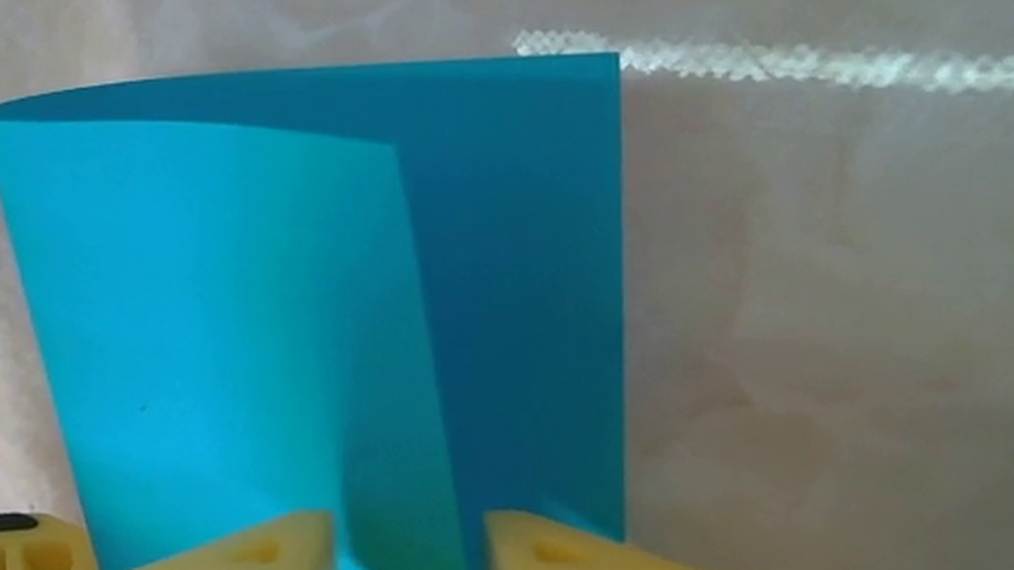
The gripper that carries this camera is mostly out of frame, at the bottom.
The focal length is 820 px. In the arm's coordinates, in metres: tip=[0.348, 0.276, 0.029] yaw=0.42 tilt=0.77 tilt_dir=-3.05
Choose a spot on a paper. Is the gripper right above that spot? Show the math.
Paper: pixel (318, 287)
Where the gripper would land: (411, 548)
Gap right in the image: about -0.005 m
Gap up in the image: about 0.032 m
Image right, in the arm's axes = (cos(yaw), sin(yaw)) = (cos(0.42), sin(0.42)) = (0.913, 0.408)
Image up, in the arm's axes = (-sin(yaw), cos(yaw)) = (-0.408, 0.913)
Move = gap right * image right + gap up * image up = -0.005 * (0.913, 0.408) + 0.032 * (-0.408, 0.913) = (-0.018, 0.027) m
New position = tip + move = (0.348, 0.276) + (-0.018, 0.027) = (0.330, 0.303) m
Distance to move = sqrt((-0.018)^2 + 0.027^2) = 0.032 m
Lined up (within 0.02 m)? 0.032 >= 0.02, so no
